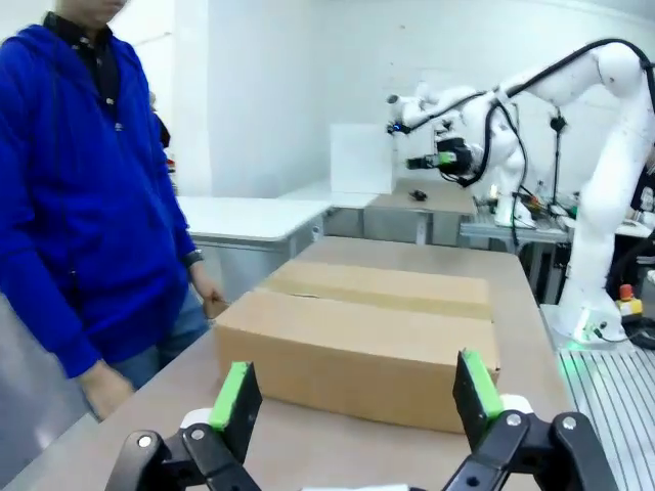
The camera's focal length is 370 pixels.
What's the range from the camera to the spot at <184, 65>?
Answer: Roughly 1.81 m.
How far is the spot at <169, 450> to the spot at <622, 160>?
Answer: Looks like 0.86 m.
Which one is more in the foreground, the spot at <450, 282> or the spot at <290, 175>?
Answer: That's the spot at <450, 282>.
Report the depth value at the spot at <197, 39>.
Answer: It's about 1.74 m away.
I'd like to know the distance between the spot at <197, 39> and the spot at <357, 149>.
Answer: Around 1.15 m, point to point.
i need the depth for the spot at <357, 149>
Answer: Roughly 2.16 m.
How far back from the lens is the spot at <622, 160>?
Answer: Its depth is about 0.58 m.
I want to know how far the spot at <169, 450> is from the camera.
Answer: 0.09 m from the camera.
